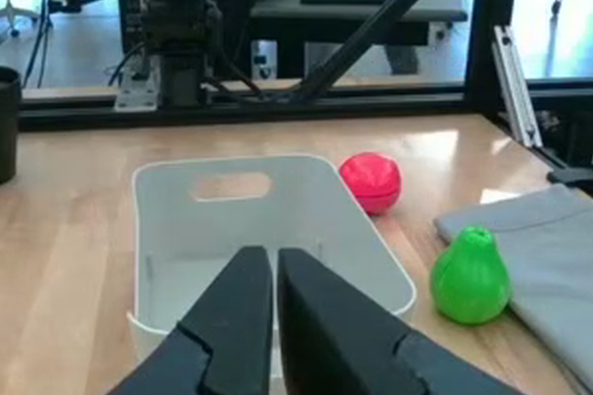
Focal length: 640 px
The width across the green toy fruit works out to 4.5 cm.
